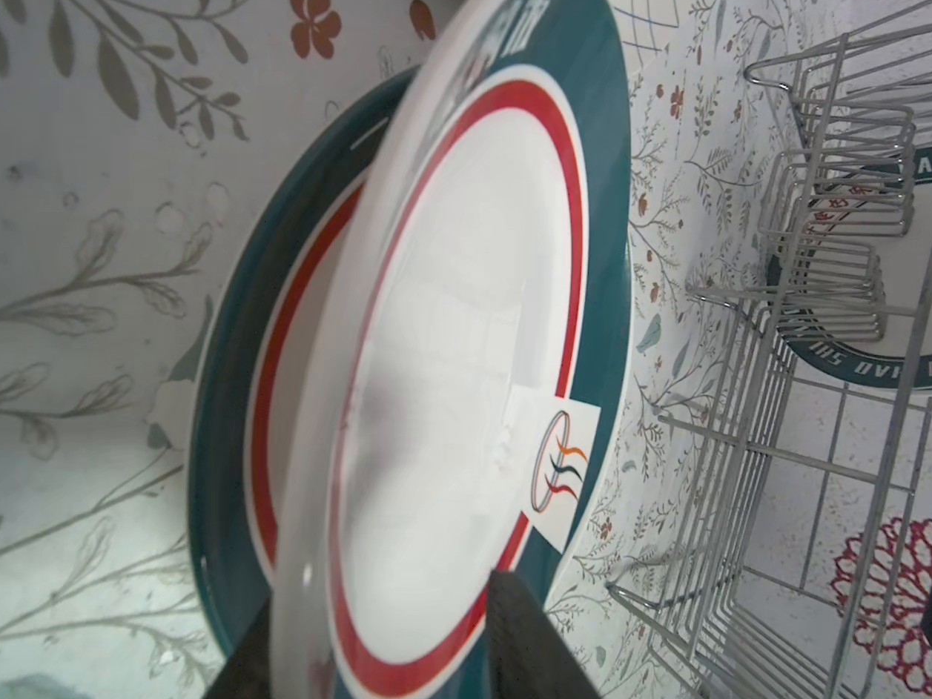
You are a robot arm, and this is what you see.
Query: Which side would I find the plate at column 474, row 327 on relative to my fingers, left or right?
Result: right
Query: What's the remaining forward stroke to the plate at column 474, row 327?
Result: 0.068 m
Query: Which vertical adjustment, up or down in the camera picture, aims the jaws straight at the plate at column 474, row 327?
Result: up
